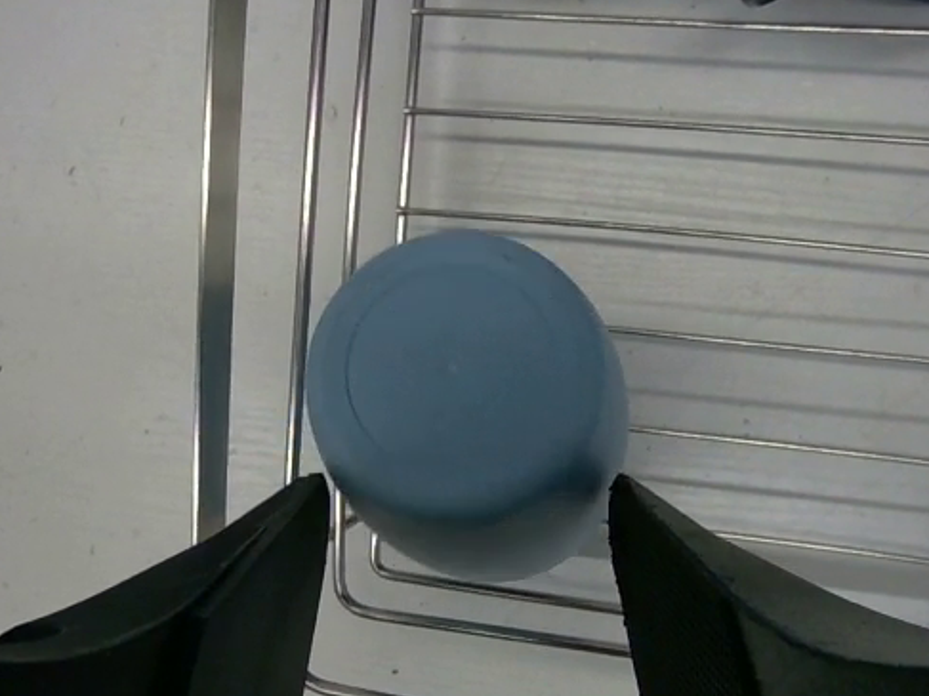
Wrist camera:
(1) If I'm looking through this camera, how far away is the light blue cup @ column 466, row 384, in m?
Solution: 0.133 m
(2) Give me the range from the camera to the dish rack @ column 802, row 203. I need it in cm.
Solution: 23.8 cm
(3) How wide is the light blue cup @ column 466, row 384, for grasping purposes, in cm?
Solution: 5.7 cm
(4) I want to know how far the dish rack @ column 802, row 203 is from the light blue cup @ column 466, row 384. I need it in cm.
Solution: 16.0 cm
